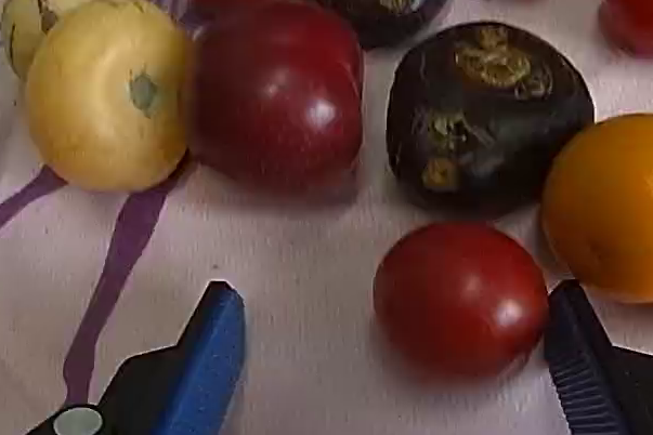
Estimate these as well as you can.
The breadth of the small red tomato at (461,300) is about 0.029 m.
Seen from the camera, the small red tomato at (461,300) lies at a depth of 0.104 m.
